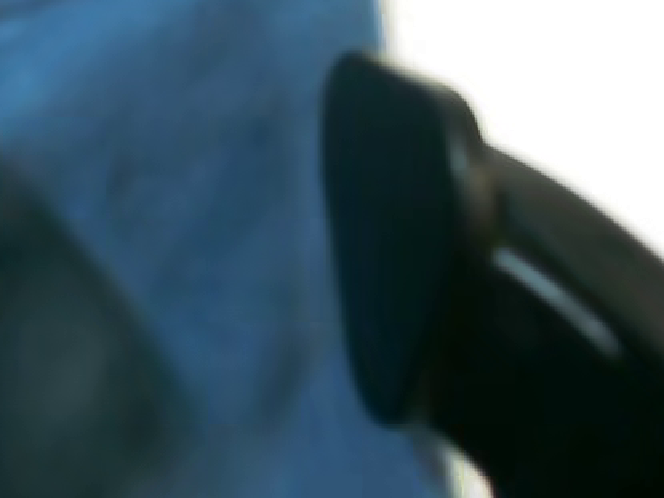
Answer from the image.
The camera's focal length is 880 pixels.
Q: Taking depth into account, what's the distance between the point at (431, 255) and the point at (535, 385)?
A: 1.4 cm
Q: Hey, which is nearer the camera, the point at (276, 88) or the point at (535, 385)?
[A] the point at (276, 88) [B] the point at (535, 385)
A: [B]
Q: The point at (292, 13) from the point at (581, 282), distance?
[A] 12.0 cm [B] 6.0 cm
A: [B]
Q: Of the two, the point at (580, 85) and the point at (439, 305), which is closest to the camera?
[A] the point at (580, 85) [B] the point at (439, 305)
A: [B]
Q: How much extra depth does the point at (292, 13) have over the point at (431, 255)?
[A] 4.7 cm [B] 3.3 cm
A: [B]
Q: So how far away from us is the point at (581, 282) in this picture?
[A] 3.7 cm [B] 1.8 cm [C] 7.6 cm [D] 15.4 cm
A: [C]
